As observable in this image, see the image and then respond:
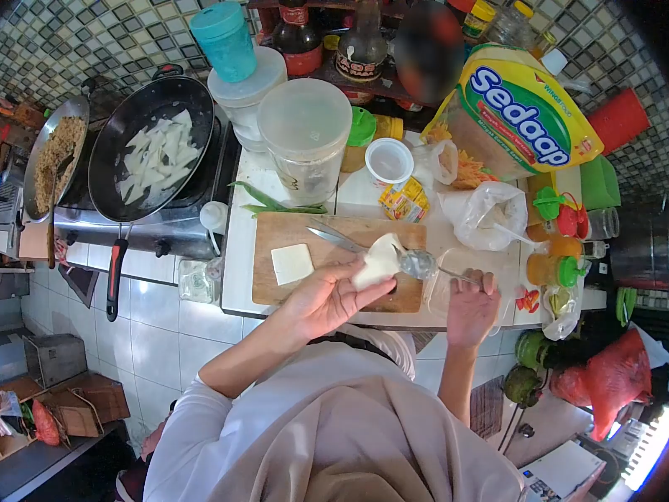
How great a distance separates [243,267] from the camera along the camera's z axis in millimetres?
415

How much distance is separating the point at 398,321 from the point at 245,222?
31.3 centimetres

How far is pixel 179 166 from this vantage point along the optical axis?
449mm

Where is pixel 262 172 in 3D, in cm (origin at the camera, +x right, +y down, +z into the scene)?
(-12.5, -13.9, 42.6)

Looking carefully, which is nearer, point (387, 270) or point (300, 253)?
point (387, 270)

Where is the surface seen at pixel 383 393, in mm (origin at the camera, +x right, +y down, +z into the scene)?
(49, 133, 214)

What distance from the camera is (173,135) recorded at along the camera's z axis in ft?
1.466

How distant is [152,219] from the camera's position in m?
0.483

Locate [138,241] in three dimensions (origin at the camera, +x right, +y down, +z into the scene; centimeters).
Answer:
(-49.7, -2.9, 51.6)

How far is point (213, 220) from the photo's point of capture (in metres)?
0.418

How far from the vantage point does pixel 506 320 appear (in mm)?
438

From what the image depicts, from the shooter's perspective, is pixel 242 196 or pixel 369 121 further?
pixel 242 196

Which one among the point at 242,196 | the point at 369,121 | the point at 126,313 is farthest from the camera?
the point at 126,313

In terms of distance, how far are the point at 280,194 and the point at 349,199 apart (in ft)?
0.389

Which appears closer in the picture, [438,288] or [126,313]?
[438,288]

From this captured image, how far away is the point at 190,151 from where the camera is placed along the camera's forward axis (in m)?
0.452

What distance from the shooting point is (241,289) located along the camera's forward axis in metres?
0.412

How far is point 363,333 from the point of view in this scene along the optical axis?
15.77 inches

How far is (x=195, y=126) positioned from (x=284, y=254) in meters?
0.379

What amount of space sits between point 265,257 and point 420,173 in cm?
30.2

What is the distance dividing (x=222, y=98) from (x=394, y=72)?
276 mm

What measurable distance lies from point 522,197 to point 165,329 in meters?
1.668

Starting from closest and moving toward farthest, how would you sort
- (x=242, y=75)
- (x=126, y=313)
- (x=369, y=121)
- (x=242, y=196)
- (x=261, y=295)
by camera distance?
(x=242, y=75)
(x=369, y=121)
(x=261, y=295)
(x=242, y=196)
(x=126, y=313)
